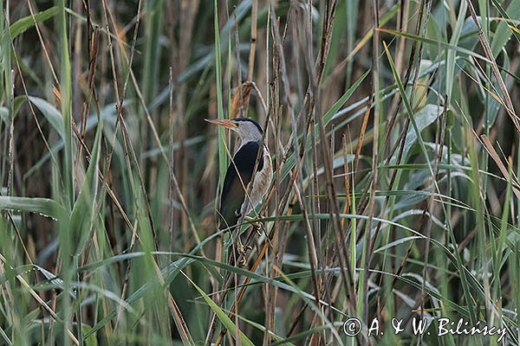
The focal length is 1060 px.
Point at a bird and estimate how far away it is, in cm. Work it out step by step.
Location: (243, 172)
Edge pixels: (238, 239), (250, 118)
Span in the image = √((250 − 238)² + (239 − 118)²) = 122 px
Real span ≈ 19.5 cm
Depth = focal length × real span / span in the image = 1060 × 19.5 / 122 = 169.4 cm
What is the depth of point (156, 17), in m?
1.89
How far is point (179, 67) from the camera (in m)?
2.19
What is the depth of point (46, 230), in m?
2.31
